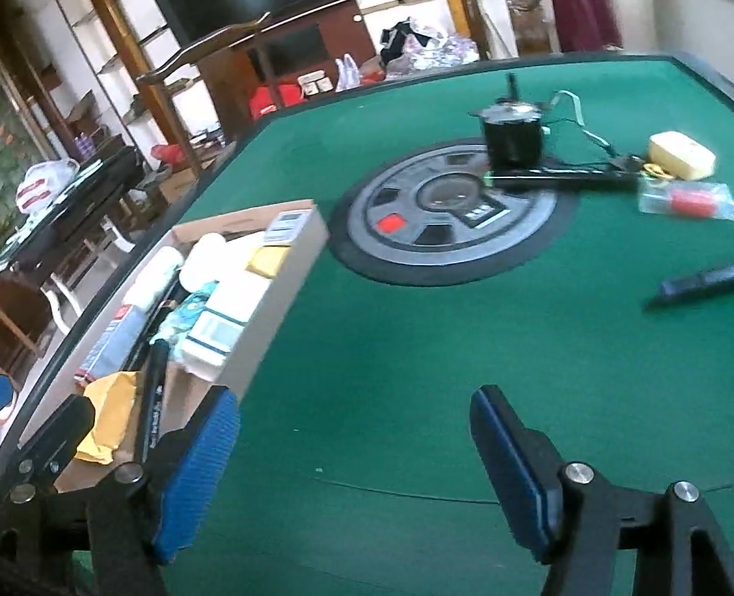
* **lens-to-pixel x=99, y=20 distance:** 183.6 centimetres
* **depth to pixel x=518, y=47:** 102.4 centimetres
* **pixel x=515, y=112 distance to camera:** 30.0 centimetres
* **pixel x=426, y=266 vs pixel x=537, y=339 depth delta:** 7.3 centimetres
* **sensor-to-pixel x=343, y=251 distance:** 33.2 centimetres
